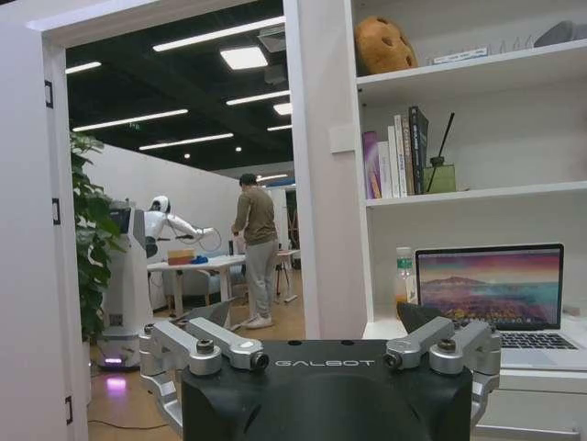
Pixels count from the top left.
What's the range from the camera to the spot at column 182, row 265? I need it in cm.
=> 358 centimetres
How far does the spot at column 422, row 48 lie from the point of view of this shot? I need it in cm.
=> 119 centimetres
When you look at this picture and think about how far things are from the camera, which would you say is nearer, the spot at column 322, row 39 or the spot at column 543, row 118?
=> the spot at column 543, row 118
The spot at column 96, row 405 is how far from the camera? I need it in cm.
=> 226 centimetres
